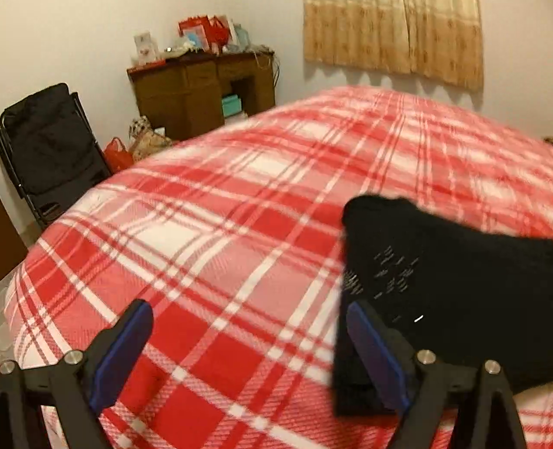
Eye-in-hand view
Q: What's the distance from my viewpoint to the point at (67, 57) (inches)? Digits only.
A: 41.6
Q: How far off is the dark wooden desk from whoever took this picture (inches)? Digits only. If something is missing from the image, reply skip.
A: 60.9
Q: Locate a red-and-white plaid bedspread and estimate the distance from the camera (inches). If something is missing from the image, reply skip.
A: (221, 237), 8.2 in
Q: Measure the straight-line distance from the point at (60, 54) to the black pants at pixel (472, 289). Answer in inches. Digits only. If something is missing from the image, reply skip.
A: 81.9
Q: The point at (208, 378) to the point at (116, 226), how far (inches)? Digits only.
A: 6.5
